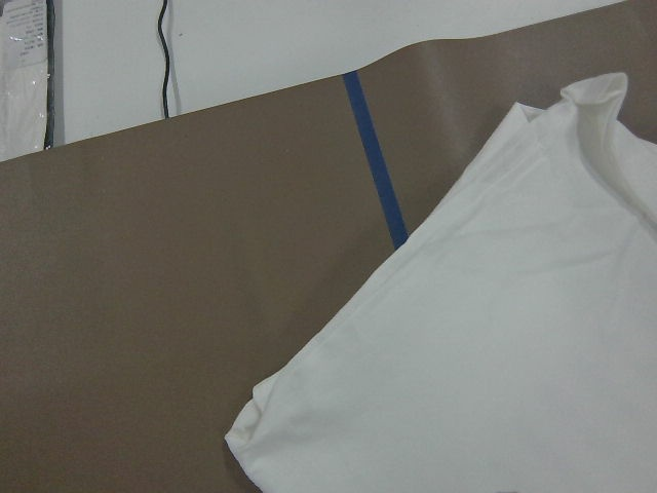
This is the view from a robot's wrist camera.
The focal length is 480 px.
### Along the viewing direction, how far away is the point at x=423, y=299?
About 28.2 cm

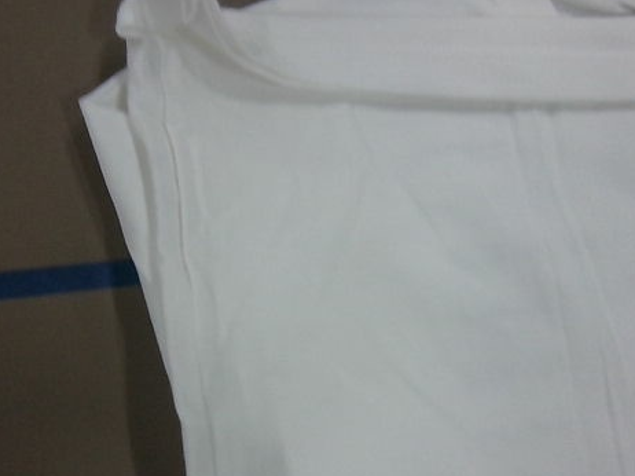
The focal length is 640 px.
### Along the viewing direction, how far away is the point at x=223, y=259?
About 23.6 cm

